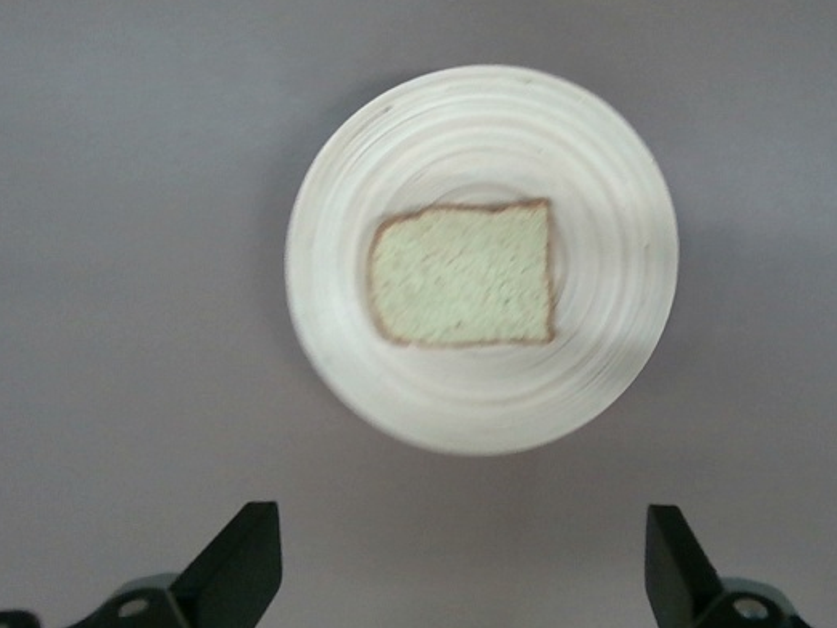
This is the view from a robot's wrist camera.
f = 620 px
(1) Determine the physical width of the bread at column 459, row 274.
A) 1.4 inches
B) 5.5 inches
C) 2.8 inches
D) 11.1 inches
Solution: B) 5.5 inches
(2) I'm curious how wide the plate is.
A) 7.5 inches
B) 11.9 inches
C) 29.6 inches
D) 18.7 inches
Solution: B) 11.9 inches
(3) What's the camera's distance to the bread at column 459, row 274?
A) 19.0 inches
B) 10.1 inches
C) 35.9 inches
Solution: A) 19.0 inches
